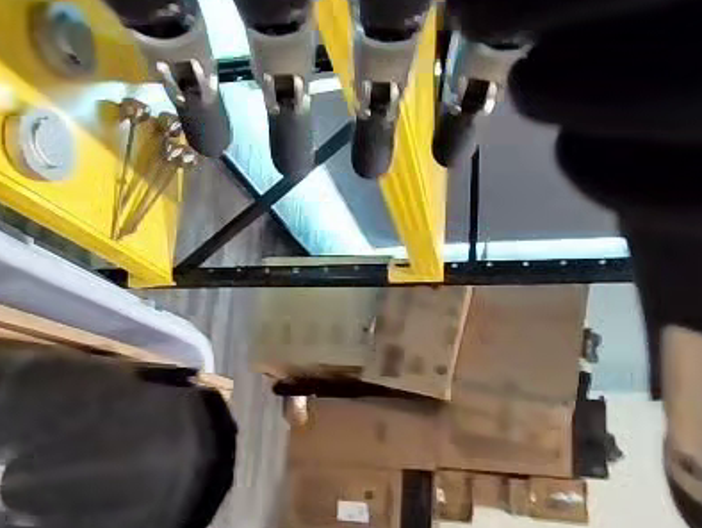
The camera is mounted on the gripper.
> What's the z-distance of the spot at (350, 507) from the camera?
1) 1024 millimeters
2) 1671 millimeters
2
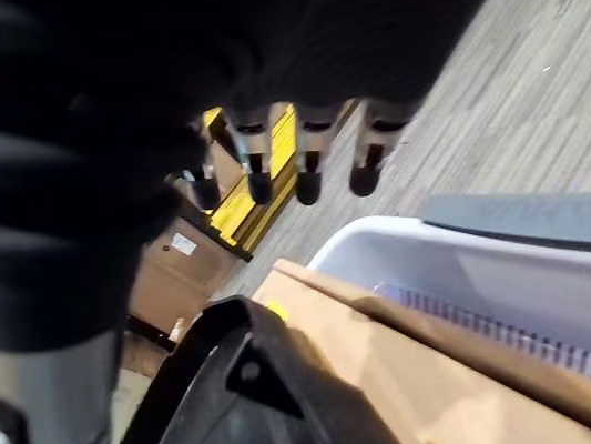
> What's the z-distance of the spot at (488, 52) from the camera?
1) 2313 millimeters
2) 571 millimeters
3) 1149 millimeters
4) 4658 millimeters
3
